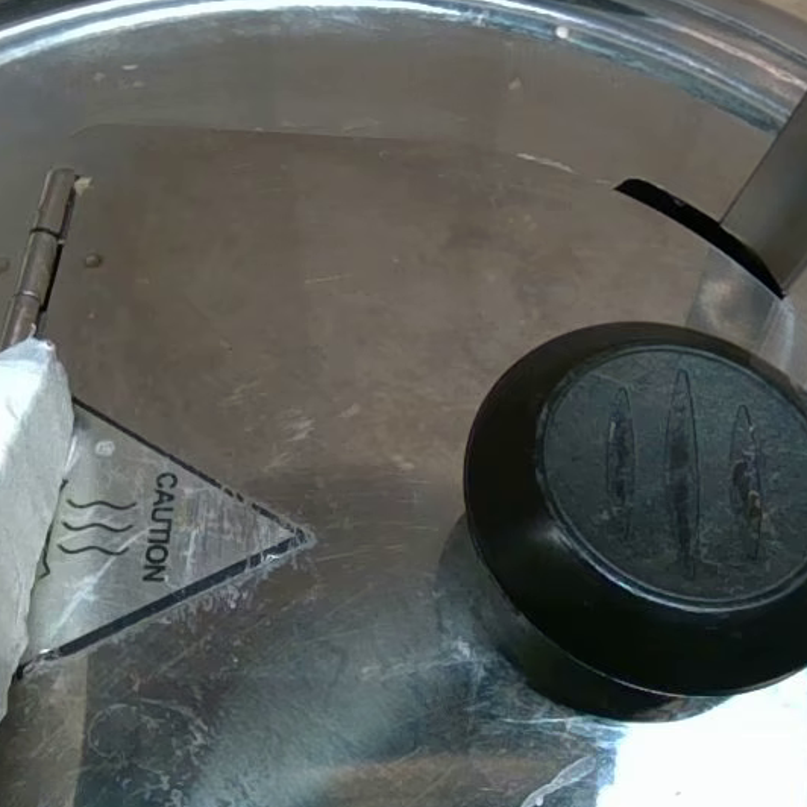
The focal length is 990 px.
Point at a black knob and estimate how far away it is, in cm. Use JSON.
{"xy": [660, 472], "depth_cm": 10.9}
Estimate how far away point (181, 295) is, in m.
0.15
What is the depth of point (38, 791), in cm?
11.2
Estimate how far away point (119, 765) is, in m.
0.11
